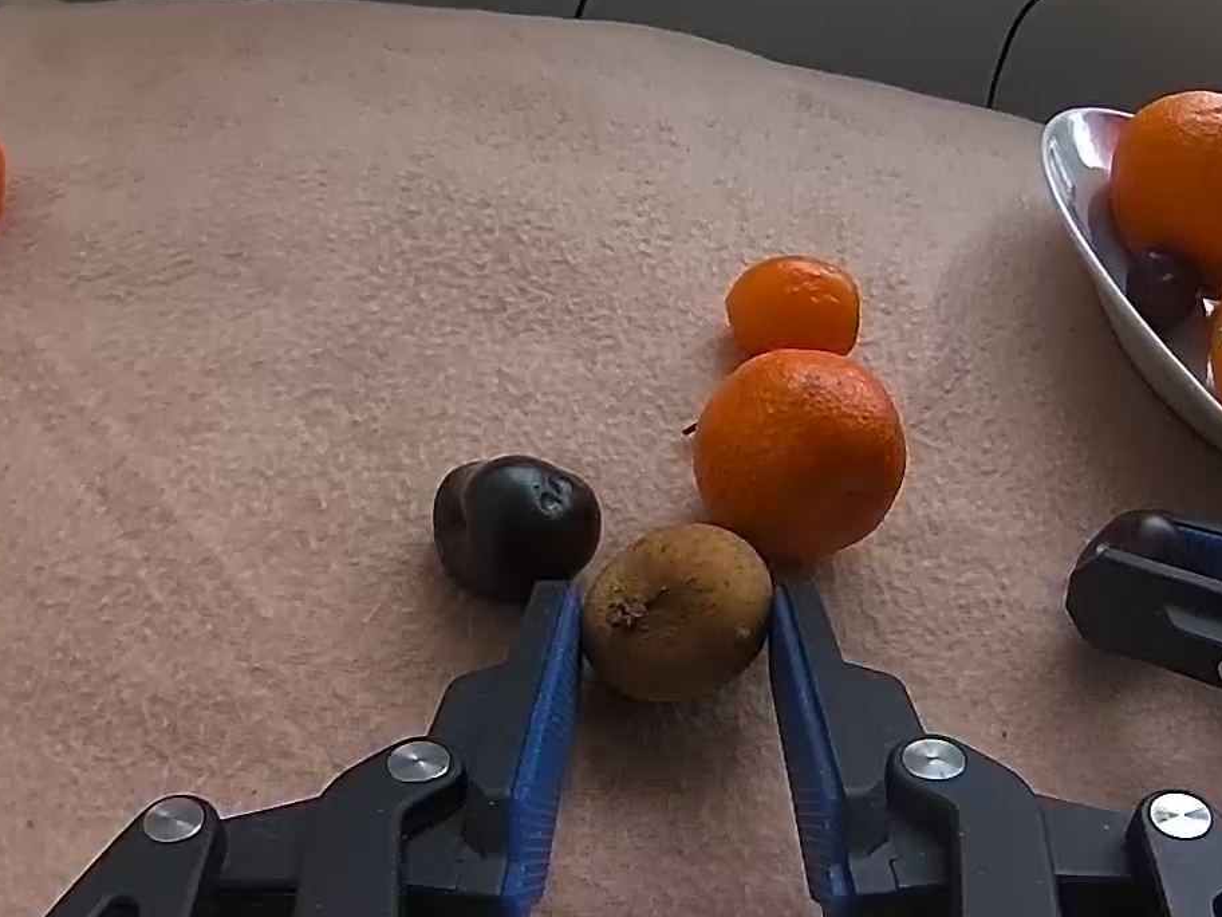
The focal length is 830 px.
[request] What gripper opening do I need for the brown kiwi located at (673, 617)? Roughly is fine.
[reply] 3 cm
